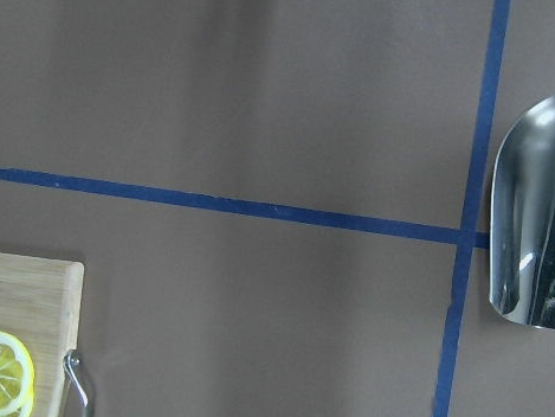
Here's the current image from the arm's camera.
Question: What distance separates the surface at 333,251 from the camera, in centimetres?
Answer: 36.7 centimetres

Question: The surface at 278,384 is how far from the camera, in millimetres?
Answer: 372 millimetres

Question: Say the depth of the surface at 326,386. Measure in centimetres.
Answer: 36.6 centimetres

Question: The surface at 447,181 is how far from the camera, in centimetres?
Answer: 35.4 centimetres

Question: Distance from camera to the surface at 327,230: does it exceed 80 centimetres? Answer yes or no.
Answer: No

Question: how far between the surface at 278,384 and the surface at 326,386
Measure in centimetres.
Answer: 3.2 centimetres

